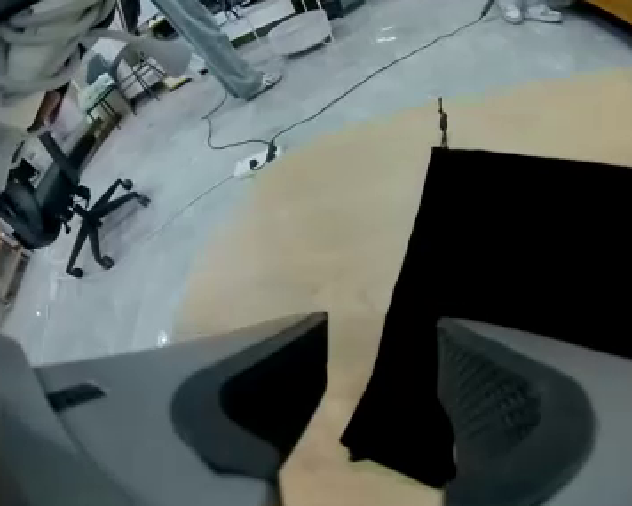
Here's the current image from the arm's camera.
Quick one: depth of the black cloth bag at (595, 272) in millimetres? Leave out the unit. 120
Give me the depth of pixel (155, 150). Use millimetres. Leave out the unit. 1747
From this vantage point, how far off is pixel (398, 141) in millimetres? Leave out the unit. 243
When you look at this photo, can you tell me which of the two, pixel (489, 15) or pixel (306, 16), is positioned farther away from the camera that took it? pixel (306, 16)
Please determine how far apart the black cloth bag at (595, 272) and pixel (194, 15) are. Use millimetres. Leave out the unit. 1593
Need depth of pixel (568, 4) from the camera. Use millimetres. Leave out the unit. 707
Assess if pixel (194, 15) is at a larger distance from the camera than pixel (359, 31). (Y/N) N.
